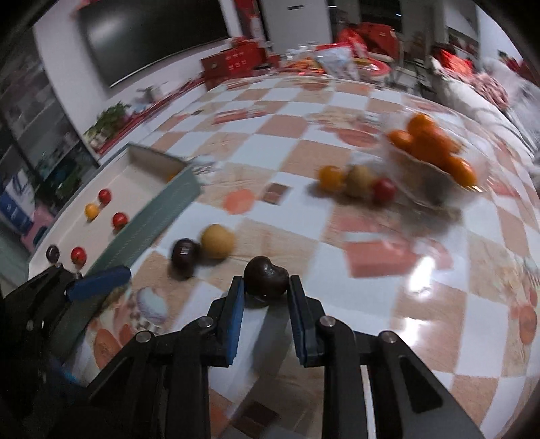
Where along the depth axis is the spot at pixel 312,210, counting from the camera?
about 16.6 cm

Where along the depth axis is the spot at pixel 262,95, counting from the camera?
about 34.7 cm

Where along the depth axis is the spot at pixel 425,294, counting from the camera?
about 10.6 cm

